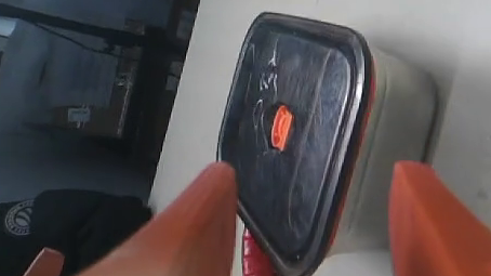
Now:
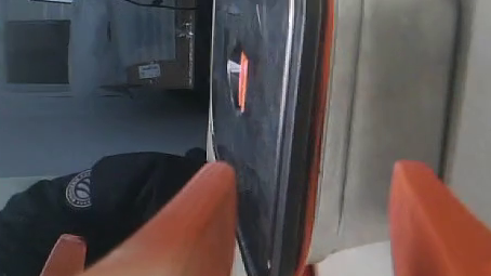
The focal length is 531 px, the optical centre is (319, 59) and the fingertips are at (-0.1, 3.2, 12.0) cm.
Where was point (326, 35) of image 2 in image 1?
[366, 106]
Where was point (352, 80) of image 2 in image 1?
[372, 137]
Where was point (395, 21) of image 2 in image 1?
[401, 104]
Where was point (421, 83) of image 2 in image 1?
[408, 146]
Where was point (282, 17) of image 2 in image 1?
[339, 92]
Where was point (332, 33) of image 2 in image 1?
[371, 106]
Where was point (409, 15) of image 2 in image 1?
[409, 102]
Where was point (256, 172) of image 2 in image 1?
[299, 188]
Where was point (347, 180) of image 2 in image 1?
[358, 202]
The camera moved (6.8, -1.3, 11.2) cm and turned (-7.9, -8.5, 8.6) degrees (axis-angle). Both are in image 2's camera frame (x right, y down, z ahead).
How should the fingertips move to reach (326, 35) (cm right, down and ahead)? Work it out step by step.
In image 1: (366, 106)
Lens distortion: small
With the camera's turn undone = (366, 106) rotated by (7.9, 8.5, -8.6) degrees = (448, 19)
Shift in x = 448 - 326 = 122 px
Pixels from centre = 448 - 319 = 129 px
Depth = (focal length · move right - pixels from centre · move ahead) / shift = (531 · 6.8 - 129 · 11.2) / 122 = (3610.8 - 1444.8) / 122 = 2166 / 122 = 17.8 cm
Right of the camera = (x - centre x) · depth / focal length = (326 - 319) · 17.8 / 531 = 0.2 cm
Down from the camera = (y - centre y) · depth / focal length = (35 - 59) · 17.8 / 531 = -0.8 cm
Offset = (right, down, depth) - fingertips = (0.2, -0.8, 17.8) - (-0.1, 3.2, 12.0) = (0.3, -4.0, 5.8) cm
If I closed now, would that point be between the fingertips? no
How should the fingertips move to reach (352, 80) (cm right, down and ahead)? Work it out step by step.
In image 1: (372, 137)
Lens distortion: small
With the camera's turn undone = (372, 137) rotated by (7.9, 8.5, -8.6) degrees = (458, 50)
Shift in x = 458 - 352 = 106 px
Pixels from centre = 458 - 319 = 139 px
Depth = (focal length · move right - pixels from centre · move ahead) / shift = (531 · 6.8 - 139 · 11.2) / 106 = (3610.8 - 1556.8) / 106 = 2054 / 106 = 19.4 cm
Right of the camera = (x - centre x) · depth / focal length = (352 - 319) · 19.4 / 531 = 1.2 cm
Down from the camera = (y - centre y) · depth / focal length = (80 - 59) · 19.4 / 531 = 0.8 cm
Offset = (right, down, depth) - fingertips = (1.2, 0.8, 19.4) - (-0.1, 3.2, 12.0) = (1.3, -2.4, 7.4) cm
If I closed now, would that point be between the fingertips? no
